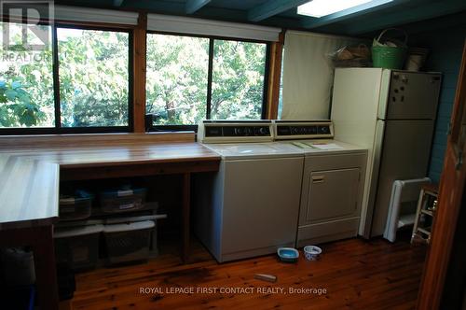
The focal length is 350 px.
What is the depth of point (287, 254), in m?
2.91
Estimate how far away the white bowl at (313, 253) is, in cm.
295.8
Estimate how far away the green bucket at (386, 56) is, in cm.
321.5
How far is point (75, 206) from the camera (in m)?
2.48
